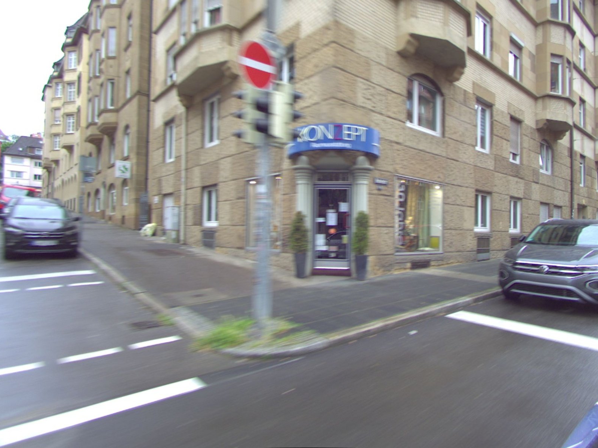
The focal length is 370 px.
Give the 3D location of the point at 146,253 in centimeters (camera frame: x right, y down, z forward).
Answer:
(-469, 87, 1160)

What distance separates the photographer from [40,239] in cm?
1013

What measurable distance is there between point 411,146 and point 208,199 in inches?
297

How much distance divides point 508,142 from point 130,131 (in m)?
19.2

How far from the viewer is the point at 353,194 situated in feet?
29.9

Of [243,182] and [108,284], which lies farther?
[243,182]

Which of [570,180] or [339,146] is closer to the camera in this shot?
[339,146]

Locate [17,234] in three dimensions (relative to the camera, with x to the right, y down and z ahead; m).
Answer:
(-7.49, 0.27, 10.14)

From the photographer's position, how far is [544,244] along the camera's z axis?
6920 millimetres

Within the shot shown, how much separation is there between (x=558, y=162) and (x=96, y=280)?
20.1 m

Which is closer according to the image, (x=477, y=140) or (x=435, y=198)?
(x=435, y=198)

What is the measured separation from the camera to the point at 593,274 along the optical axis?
18.9 feet

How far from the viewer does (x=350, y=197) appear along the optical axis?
922 cm

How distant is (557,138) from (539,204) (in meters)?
4.09

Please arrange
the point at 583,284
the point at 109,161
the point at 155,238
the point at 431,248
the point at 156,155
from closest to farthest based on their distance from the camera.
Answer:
the point at 583,284, the point at 431,248, the point at 155,238, the point at 156,155, the point at 109,161

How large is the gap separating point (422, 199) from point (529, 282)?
529cm

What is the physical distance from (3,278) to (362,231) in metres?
7.69

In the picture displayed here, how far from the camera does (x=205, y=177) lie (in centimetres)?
1345

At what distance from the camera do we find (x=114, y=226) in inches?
879

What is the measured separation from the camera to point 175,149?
15.7 metres

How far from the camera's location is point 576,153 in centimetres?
1934

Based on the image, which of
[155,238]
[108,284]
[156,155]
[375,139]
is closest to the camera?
[108,284]

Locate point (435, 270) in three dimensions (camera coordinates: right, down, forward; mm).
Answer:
(3747, 1221, 10045)
